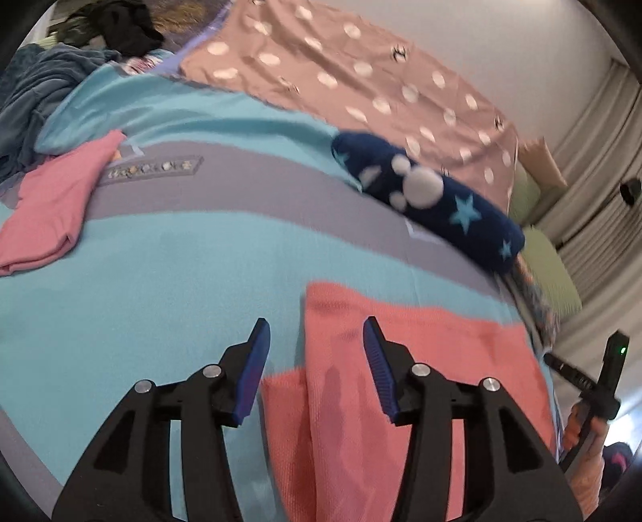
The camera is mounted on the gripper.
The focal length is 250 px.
### Less than 0.1 m from the camera: is that where the surface at <317, 341> is?
Nope.

### Is the surface at <419, 63> located more distant from the camera compared to the surface at <288, 325>?
Yep.

### Of the surface at <303, 59> and the surface at <221, 380>, is the latter farther from the camera?
Nope.

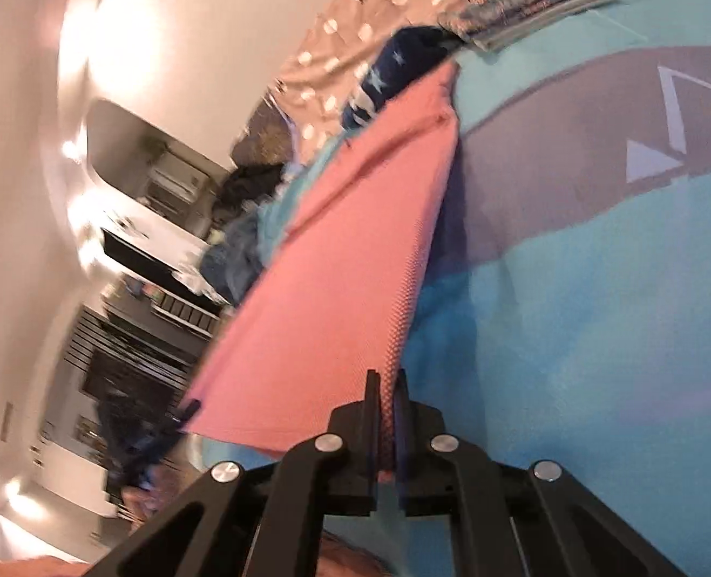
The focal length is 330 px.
### Less than 0.38 m from the camera: is that where the surface at <510, 208> is?
Yep.

### Is the surface at <393, 63> located more distant from the camera compared to the surface at <236, 26>?
Nope.

### Of the surface at <648, 131> and the surface at <243, 64>, is the latter farther from the camera?
Yep.

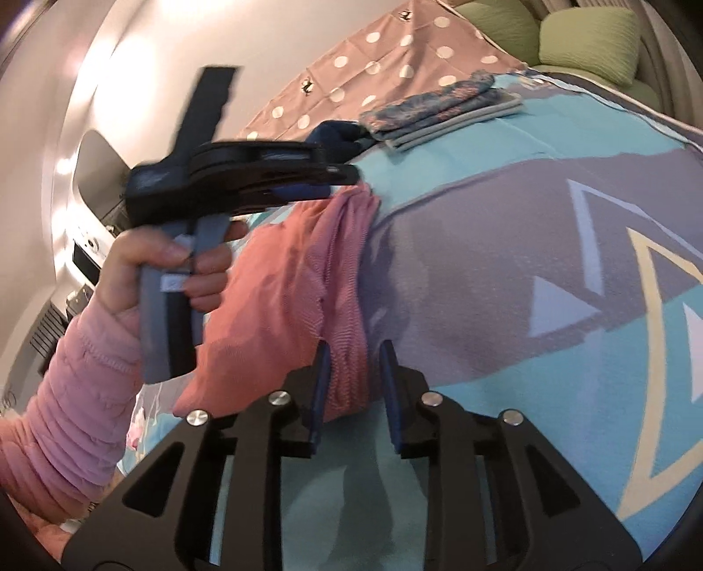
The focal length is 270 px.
### Less than 0.04 m from the camera: is that where the surface at <376, 483> is?
Nope.

### Is the surface at <552, 289> located more distant from the camera compared to the surface at <135, 323>?
Nope.

### Of the surface at <364, 295> and the surface at <173, 354>, is the latter farther from the camera?
Nope.

